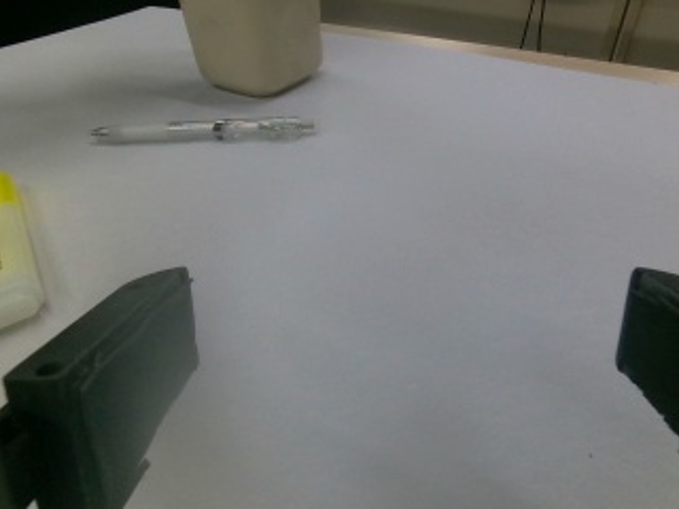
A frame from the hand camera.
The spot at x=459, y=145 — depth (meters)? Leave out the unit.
0.273
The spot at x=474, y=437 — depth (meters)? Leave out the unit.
0.135
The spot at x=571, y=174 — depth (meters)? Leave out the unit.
0.241
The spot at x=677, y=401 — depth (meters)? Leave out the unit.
0.077
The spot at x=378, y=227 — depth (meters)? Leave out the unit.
0.216
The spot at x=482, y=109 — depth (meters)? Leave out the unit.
0.308
